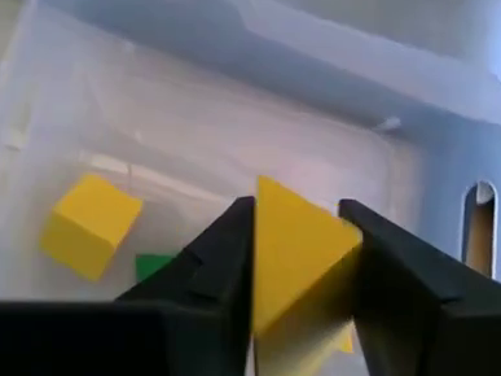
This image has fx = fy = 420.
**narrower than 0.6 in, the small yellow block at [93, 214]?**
Nope.

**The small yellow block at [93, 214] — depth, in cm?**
19.1 cm.

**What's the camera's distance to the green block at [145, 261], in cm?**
20.4 cm.

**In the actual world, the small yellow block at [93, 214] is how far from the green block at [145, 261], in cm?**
3.4 cm.

